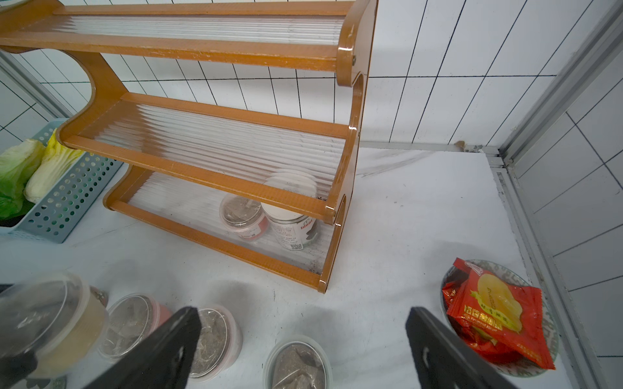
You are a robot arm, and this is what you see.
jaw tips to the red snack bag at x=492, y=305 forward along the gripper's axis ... 112 millimetres
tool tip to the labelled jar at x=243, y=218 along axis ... 231 millimetres
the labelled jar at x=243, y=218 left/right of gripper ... left
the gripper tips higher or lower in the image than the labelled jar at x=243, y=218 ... lower
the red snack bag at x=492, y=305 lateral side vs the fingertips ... right
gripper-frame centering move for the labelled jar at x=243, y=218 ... 97 millimetres left, 98 millimetres down
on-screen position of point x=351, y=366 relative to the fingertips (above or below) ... below
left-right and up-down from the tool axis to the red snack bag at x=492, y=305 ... 219 millimetres right, 133 millimetres down
